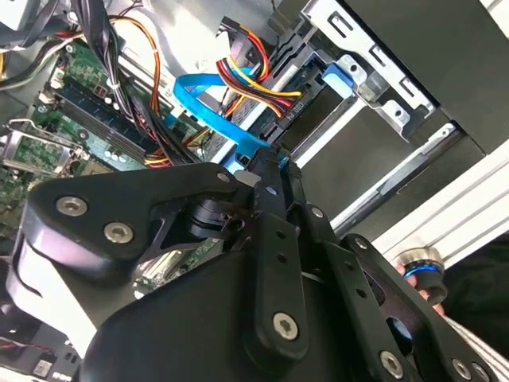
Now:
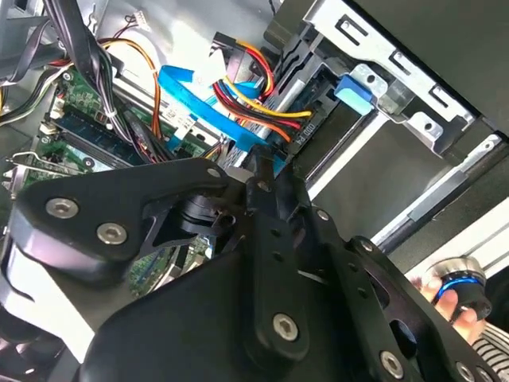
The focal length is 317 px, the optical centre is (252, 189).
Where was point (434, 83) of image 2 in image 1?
[404, 76]
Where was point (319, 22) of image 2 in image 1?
[314, 16]
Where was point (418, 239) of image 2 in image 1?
[384, 211]
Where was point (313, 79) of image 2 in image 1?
[304, 67]
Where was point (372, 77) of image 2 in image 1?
[355, 67]
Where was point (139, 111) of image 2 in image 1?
[137, 89]
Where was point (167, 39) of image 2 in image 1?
[169, 22]
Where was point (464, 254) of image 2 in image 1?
[426, 245]
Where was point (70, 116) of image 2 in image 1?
[69, 87]
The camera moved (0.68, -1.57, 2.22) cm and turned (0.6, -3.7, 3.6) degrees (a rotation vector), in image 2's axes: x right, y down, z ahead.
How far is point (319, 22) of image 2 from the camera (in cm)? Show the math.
Same point in image 1: (314, 16)
Lens distortion: small
Without the rotation = (314, 16) rotated by (-0.6, 3.7, -3.6) degrees = (324, 14)
Disparity in y = 14 - 22 = -8 px, too small to triangulate
Estimated depth: about 11.2 cm
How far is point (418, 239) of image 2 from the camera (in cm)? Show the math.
Same point in image 1: (384, 211)
Lens distortion: small
Without the rotation = (384, 211) rotated by (-0.6, 3.7, -3.6) degrees = (410, 206)
Disparity in y = 206 - 239 = -33 px
Pixels from centre = 206 - 189 = 17 px
Depth = (focal length * move down - pixels from centre * move ahead) / disparity = (317 * (-1.57) - 17 * 2.22) / (-33) = (-497.69 - 37.74) / (-33) = -535.43 / (-33) = 16.2 cm
